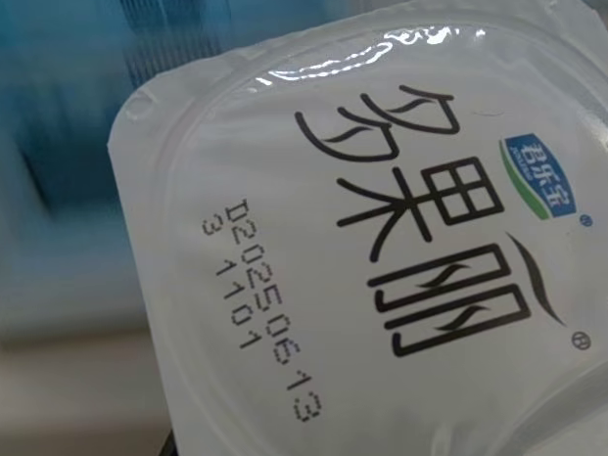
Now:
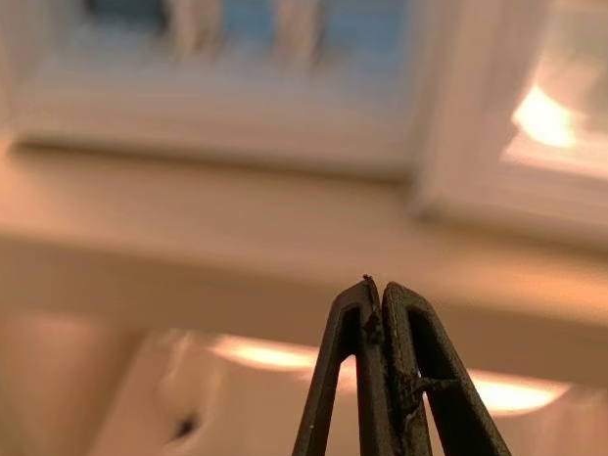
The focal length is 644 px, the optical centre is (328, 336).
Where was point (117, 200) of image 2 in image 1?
[91, 378]
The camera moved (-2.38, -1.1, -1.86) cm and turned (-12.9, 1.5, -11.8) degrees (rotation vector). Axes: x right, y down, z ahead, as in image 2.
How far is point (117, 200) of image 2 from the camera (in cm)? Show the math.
In image 1: (91, 378)
Lens distortion: small
Without the rotation = (91, 378) rotated by (12.9, -1.5, 11.8) degrees = (78, 180)
Shift in x = 78 - 117 = -39 px
Pixels from centre = 78 - 328 = -250 px
Depth = (focal length * move right - pixels from centre * move ahead) / shift = (644 * (-2.38) - (-250) * (-1.86)) / (-39) = (-1532.72 - 465) / (-39) = -1997.72 / (-39) = 51.2 cm
